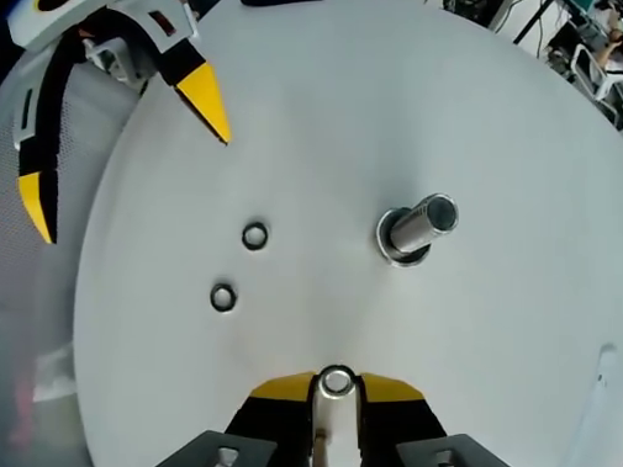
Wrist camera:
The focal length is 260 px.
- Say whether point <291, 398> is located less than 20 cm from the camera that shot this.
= yep
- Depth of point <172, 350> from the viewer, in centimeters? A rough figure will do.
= 15
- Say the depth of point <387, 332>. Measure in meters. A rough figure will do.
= 0.15
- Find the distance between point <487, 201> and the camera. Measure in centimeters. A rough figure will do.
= 18
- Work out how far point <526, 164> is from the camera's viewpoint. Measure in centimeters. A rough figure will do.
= 19
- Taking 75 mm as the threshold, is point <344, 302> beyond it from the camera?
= yep
